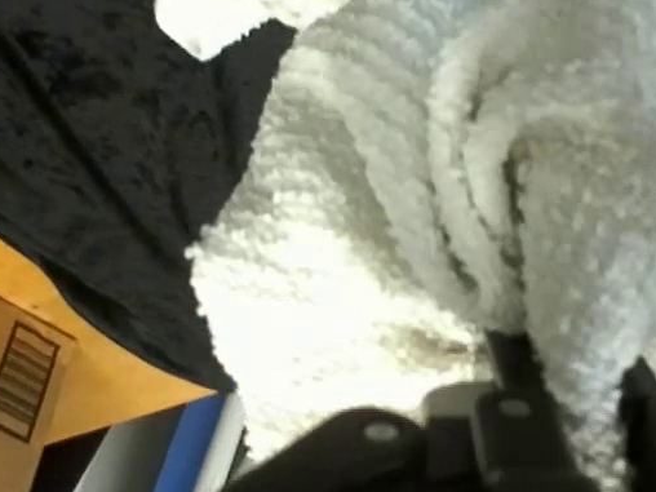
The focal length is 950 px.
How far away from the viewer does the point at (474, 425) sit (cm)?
Roughly 12.3 centimetres.

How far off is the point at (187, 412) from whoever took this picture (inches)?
Roughly 60.4 inches.

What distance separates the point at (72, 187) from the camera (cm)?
Roughly 55.2 centimetres.

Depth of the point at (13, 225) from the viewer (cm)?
Roughly 58.0 centimetres.

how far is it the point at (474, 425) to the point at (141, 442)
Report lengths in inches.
Roughly 58.2 inches.

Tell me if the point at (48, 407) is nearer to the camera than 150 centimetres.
Yes.

